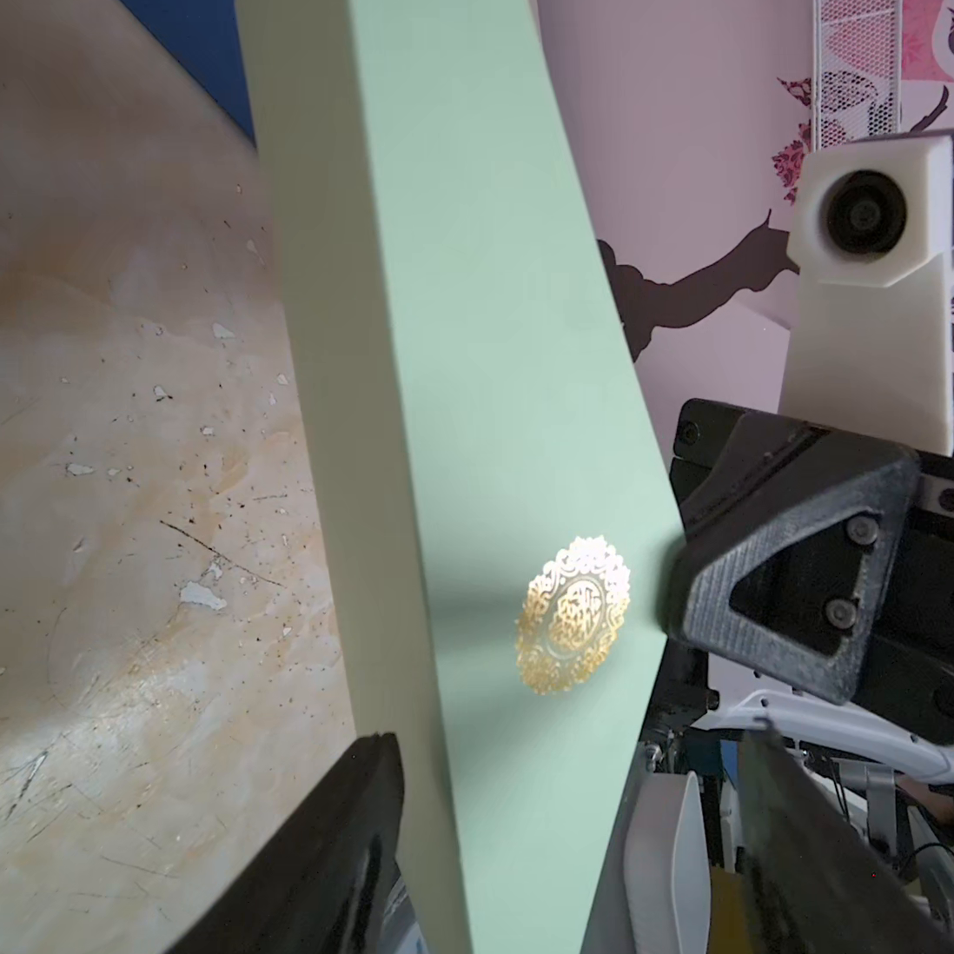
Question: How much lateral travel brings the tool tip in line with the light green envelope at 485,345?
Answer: Left 1.0cm

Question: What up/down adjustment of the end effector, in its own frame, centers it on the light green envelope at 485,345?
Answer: Up 6.2cm

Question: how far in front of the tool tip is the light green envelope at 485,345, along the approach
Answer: 1.7cm

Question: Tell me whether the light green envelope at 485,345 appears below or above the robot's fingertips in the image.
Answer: Above

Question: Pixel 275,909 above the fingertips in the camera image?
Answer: No

